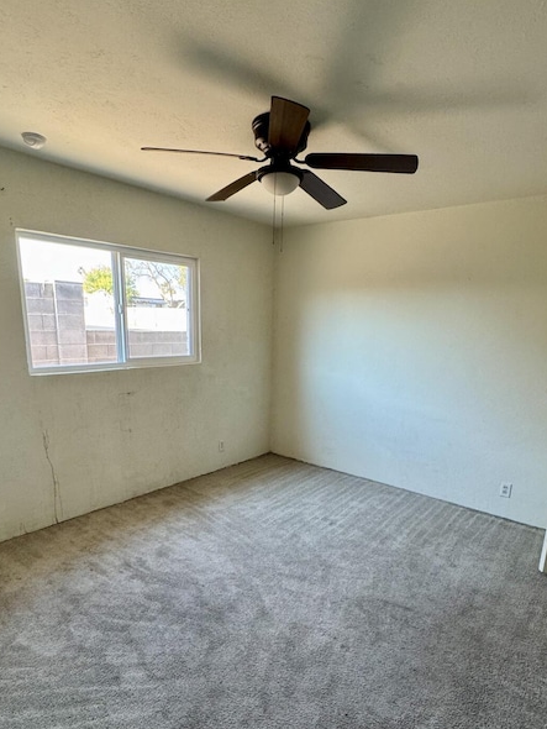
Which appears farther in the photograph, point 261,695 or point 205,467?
point 205,467

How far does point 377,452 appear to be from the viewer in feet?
13.0

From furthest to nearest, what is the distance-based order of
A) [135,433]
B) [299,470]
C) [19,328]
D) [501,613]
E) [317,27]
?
1. [299,470]
2. [135,433]
3. [19,328]
4. [501,613]
5. [317,27]

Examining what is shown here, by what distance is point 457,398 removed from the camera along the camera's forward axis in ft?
11.3

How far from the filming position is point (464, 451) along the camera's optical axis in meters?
3.40

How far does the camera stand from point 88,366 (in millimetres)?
3202

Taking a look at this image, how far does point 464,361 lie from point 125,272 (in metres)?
2.78

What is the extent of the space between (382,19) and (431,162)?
1226 mm

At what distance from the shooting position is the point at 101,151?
8.87 ft

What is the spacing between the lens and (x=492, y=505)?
3250 mm

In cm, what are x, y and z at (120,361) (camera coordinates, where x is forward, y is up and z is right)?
(340, -1, -121)

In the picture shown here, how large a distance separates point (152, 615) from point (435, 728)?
140 cm

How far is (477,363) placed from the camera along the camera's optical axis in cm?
333

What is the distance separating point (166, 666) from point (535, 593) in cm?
207

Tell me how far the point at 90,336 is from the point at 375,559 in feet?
8.45

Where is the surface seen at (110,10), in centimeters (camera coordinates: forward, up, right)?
(153, 110, -51)

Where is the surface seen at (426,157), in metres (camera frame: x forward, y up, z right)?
(2.51, 1.13, 0.86)

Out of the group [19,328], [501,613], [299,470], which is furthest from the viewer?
[299,470]

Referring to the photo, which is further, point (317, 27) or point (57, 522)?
point (57, 522)

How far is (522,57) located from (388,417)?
2.75 meters

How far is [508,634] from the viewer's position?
6.25 feet

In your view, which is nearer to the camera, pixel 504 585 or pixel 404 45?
pixel 404 45

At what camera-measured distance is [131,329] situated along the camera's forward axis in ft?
11.4
